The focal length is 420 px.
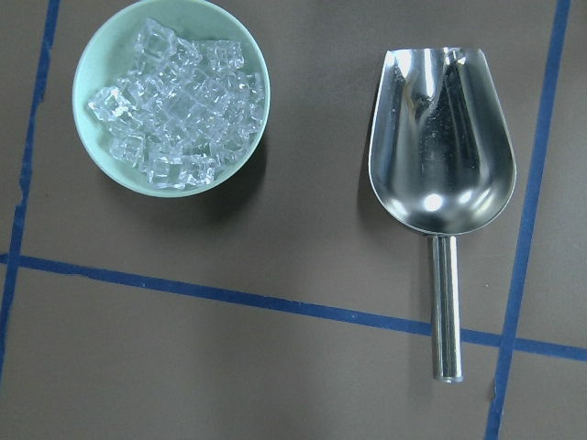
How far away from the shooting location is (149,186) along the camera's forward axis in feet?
0.973

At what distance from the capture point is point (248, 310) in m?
0.339

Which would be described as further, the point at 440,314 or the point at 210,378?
the point at 210,378

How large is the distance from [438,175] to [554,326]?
15.0cm

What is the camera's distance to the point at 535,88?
0.325 m

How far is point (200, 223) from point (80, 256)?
0.104 metres

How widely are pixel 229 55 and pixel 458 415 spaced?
32.1 cm

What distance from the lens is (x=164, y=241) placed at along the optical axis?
343 mm

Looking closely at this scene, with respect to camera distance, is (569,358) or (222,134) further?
(569,358)

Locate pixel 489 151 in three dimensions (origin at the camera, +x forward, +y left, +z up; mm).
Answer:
(297, -136, 47)

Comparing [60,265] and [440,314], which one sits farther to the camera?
[60,265]

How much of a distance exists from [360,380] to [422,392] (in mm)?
48

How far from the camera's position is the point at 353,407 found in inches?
13.16

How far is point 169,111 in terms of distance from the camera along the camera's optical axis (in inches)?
11.96

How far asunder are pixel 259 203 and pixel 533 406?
0.869 ft

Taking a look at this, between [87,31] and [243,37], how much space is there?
0.151 m

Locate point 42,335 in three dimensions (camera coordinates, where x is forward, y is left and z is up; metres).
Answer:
(0.350, 0.208, -0.097)

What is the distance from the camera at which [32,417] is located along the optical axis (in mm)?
351

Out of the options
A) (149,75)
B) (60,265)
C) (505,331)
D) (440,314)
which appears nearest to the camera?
(440,314)

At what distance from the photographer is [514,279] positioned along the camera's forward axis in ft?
1.071

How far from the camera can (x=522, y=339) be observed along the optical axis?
0.326 meters

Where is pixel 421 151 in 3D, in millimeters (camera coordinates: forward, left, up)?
(307, -92, 48)

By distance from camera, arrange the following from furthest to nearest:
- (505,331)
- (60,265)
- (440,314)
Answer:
(60,265), (505,331), (440,314)
